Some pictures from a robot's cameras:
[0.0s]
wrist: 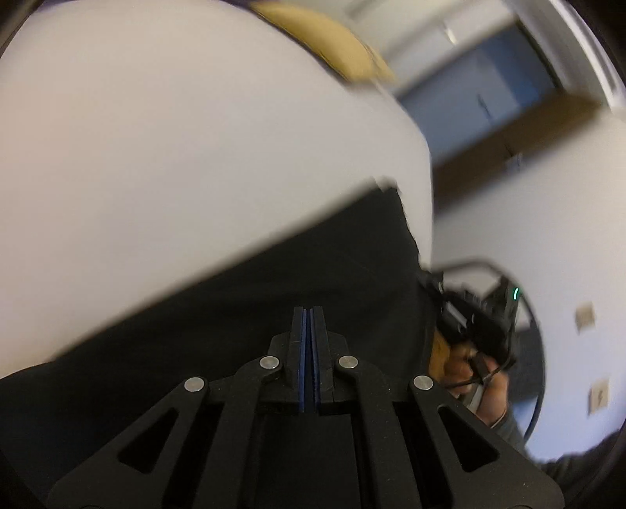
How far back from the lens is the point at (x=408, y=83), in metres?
about 1.85 meters
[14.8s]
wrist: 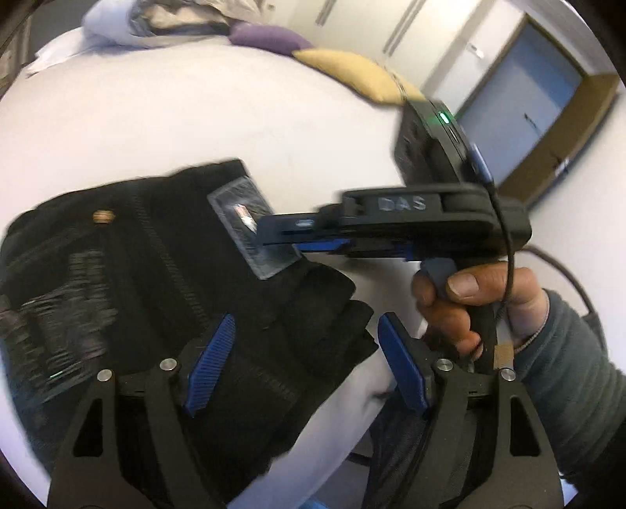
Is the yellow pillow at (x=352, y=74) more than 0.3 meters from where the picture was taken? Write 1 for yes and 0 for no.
1
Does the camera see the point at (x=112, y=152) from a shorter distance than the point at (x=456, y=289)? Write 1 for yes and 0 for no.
0
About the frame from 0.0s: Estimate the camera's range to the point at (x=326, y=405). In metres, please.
about 0.06 meters
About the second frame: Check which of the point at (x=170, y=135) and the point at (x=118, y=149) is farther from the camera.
the point at (x=170, y=135)
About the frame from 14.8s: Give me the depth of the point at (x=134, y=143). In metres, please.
about 0.20 meters
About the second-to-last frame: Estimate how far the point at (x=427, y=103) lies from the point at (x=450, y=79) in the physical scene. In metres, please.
about 0.40 meters
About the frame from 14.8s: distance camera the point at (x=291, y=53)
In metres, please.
about 0.69 meters
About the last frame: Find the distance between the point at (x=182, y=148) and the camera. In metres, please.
about 0.23 meters
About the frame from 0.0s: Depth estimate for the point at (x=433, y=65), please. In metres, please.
about 1.58 meters
